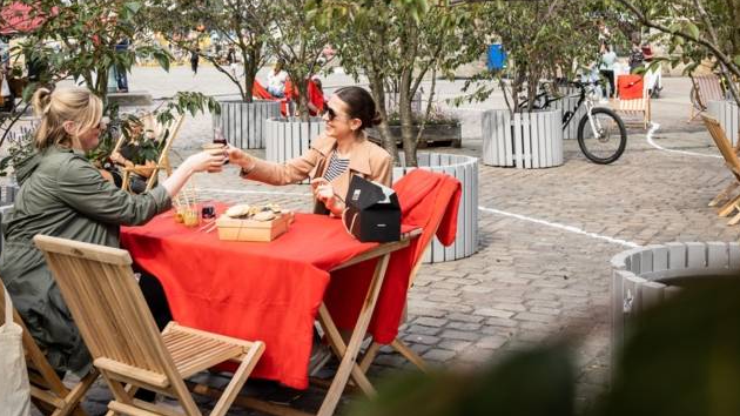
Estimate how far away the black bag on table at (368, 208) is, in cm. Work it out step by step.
Endpoints: (366, 178), (366, 242)
True span ≈ 29.0 cm
Span in the image = 242 - 178 = 64 px
Focal length ≈ 960 px
Distance from the camera = focal length * true span / span in the image = 960 * 29.0 / 64 = 435.0 cm
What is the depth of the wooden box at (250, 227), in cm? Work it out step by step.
Endpoints: (216, 226), (293, 221)
True span ≈ 35.5 cm
Span in the image = sqrt((293 - 216)^2 + (226 - 221)^2) = 77 px
Distance from the camera = focal length * true span / span in the image = 960 * 35.5 / 77 = 442.6 cm
